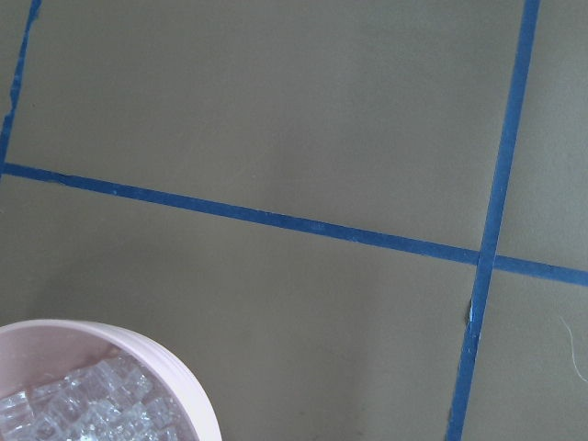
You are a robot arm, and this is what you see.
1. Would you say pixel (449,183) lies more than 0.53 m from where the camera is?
nope
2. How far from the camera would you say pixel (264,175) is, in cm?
It's 33 cm away.
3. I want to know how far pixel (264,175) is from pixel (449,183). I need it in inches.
My estimate is 5 in.
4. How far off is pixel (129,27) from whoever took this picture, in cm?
It's about 35 cm away.
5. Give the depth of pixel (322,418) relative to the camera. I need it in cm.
Somewhere near 31 cm.
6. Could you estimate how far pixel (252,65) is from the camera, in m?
I'd estimate 0.34 m.
